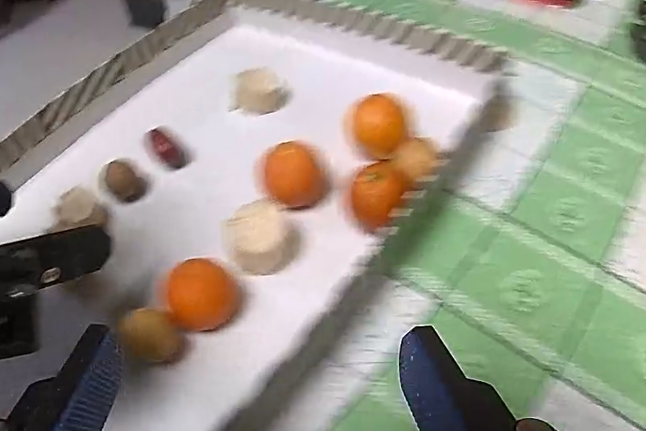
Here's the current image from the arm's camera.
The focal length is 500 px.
Prompt: To list the brown fruit located at [151, 336] after the cream ball when naming things across the image from one edge to the other, which edge, left or right, do you begin at?
Response: right

Prompt: From the camera's view, the space between the cream ball and the brown fruit located at [151, 336] lies on which side of the brown fruit located at [151, 336], left or right?
Response: right

